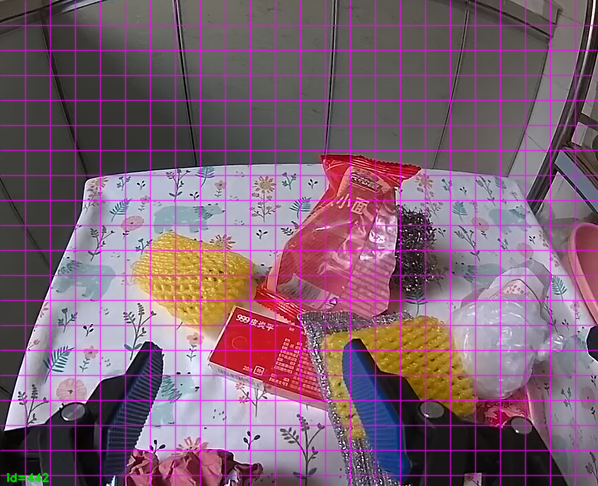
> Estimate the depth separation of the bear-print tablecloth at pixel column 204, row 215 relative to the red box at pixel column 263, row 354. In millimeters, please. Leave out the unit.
116
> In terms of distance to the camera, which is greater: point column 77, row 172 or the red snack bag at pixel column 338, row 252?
point column 77, row 172
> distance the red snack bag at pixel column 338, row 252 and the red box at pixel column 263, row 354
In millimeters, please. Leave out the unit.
94
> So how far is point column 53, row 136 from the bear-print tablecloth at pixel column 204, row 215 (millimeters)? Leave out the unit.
762
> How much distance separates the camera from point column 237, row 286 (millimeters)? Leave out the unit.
219
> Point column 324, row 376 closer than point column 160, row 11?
Yes
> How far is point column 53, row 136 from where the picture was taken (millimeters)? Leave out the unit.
696
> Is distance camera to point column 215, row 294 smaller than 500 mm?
Yes
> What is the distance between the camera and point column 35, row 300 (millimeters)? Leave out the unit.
613
